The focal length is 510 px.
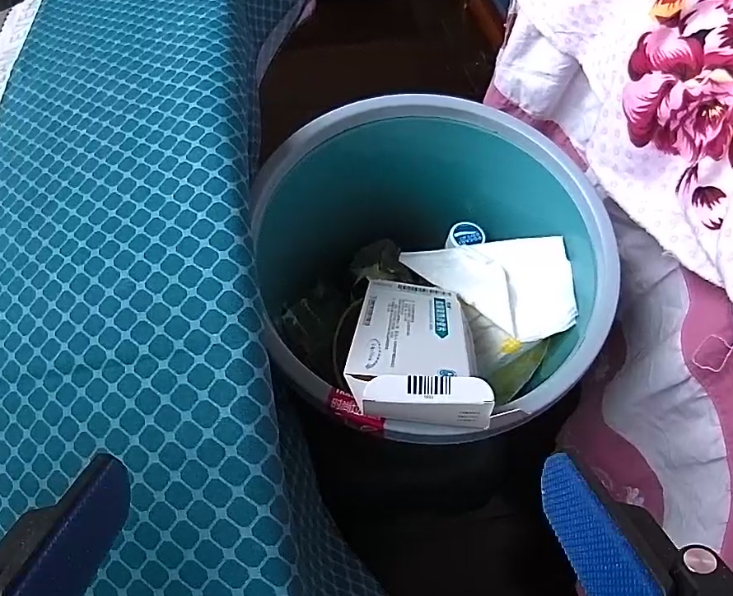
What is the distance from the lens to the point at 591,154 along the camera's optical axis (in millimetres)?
362

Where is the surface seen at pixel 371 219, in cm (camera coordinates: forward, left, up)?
(43.4, -0.4, 6.8)

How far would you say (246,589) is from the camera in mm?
167

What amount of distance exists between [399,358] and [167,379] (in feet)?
0.364

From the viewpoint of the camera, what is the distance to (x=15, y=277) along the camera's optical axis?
22.9cm

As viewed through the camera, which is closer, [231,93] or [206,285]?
[206,285]

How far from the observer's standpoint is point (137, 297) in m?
0.221

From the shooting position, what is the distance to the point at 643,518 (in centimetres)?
7.9

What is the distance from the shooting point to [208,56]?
291 mm

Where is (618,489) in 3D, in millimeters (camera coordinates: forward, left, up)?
(442, -259, -191)

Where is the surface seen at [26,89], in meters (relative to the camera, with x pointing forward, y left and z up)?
(0.300, 0.256, 0.164)

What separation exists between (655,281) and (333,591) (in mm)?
334

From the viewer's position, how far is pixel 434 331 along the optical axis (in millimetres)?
280

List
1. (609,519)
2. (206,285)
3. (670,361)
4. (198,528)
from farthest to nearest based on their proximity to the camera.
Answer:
(670,361) > (206,285) > (198,528) > (609,519)

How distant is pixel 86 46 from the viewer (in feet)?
1.040

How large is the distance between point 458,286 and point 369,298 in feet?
0.247

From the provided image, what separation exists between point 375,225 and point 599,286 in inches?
8.42

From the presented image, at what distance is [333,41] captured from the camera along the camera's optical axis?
3.512 ft

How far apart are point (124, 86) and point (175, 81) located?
0.136 ft

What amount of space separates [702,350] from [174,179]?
0.344 m

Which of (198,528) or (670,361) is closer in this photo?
(198,528)

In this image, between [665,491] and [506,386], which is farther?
[665,491]

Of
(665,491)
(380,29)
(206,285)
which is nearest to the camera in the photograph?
(206,285)
